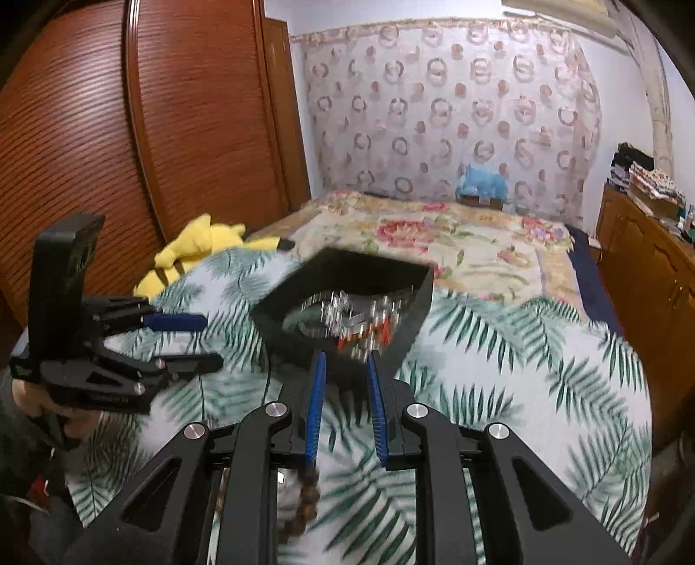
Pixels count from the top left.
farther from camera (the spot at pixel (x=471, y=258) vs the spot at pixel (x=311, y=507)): spot at pixel (x=471, y=258)
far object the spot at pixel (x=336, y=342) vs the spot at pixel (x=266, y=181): spot at pixel (x=266, y=181)
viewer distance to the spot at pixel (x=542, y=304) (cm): 51
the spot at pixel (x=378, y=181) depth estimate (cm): 205
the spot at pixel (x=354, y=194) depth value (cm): 145
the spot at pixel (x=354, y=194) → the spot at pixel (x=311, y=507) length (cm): 149
